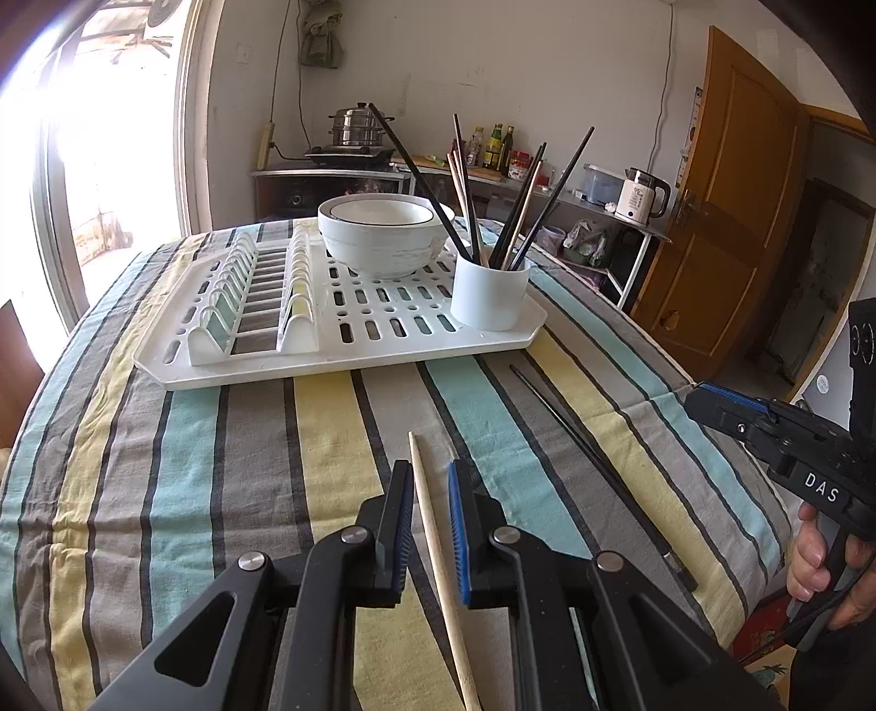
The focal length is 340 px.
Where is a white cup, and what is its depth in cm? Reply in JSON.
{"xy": [488, 297], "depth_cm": 28.0}
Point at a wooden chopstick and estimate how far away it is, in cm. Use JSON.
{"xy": [442, 581], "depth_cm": 14.7}
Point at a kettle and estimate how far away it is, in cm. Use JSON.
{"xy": [637, 193], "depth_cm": 100.4}
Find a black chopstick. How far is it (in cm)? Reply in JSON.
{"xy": [460, 245], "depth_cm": 27.9}
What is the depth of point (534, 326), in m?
0.310
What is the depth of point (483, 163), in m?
1.381
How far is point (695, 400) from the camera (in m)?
0.147
